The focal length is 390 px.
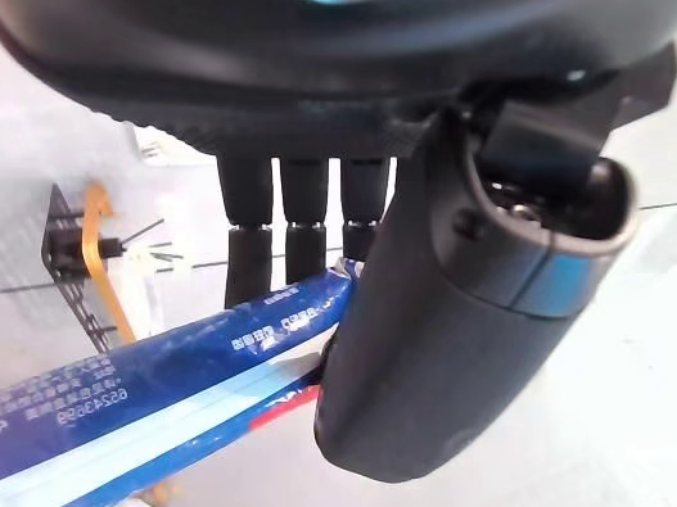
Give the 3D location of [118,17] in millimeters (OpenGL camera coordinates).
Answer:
(-26, 28, -47)

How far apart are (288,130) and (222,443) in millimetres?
69

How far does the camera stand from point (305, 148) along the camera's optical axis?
79mm

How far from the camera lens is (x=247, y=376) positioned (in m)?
0.092

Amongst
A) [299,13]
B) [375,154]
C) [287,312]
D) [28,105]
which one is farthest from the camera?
[28,105]

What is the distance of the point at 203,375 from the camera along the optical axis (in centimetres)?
8.8

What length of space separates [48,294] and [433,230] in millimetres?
682

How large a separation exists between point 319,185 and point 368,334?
78mm

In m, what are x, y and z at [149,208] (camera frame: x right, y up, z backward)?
(-0.254, 0.060, -0.524)

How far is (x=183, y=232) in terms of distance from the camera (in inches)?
22.39

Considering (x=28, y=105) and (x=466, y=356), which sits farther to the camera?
(x=28, y=105)

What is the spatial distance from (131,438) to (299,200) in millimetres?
87

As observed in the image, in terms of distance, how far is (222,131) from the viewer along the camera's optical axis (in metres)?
0.067

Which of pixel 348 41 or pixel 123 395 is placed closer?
pixel 348 41

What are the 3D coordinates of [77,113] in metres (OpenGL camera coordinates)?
(-0.273, 0.146, -0.411)

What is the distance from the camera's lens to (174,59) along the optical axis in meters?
0.050

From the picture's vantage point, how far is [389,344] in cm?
6.5

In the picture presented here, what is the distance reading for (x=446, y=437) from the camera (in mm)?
72

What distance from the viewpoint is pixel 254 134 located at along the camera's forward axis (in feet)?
0.223

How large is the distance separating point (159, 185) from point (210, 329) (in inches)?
18.35

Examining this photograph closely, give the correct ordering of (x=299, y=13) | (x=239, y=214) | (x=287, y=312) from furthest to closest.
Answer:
(x=239, y=214) → (x=287, y=312) → (x=299, y=13)

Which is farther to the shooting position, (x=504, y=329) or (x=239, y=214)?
(x=239, y=214)

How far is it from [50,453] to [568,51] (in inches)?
4.20
